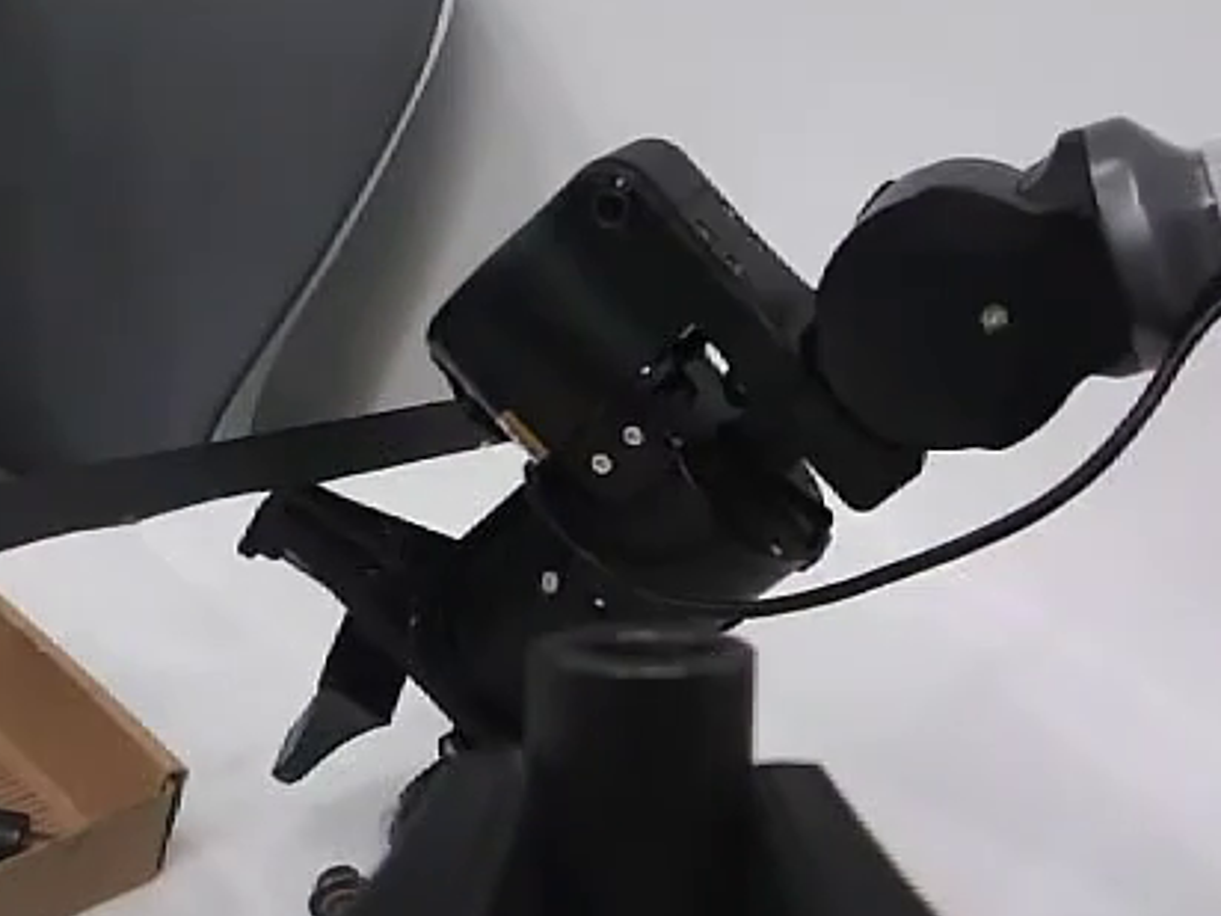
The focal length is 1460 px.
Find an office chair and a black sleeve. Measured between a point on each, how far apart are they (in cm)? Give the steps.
Office chair: pixel (173, 155), depth ≈ 105.3 cm
Black sleeve: pixel (641, 801), depth ≈ 9.5 cm
Offset in the image plane ≈ 40.7 cm
Depth offset = 105.3 - 9.5 = 95.8 cm
Distance = sqrt(offset in the image plane^2 + depth offset^2) = sqrt(40.7^2 + 95.8^2) = 104.1 cm
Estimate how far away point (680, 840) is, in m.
0.097
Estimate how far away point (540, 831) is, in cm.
10.2
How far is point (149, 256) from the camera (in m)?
1.058
